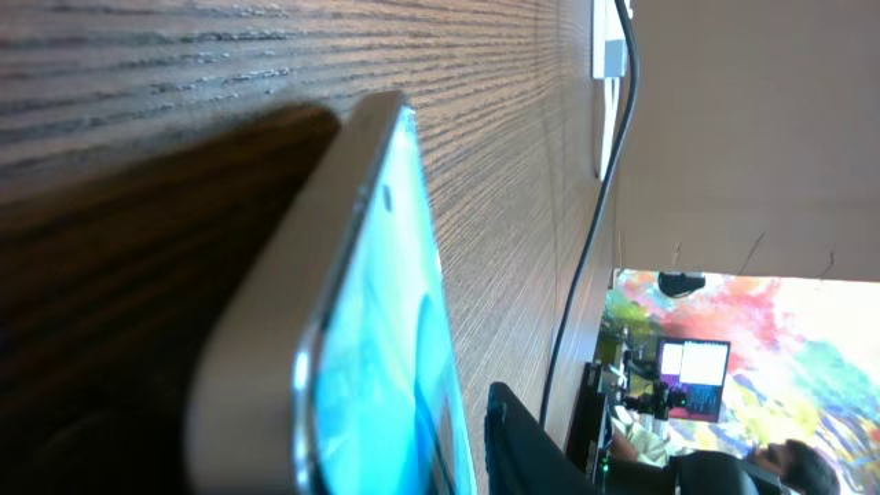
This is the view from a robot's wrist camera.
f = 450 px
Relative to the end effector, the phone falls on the left.
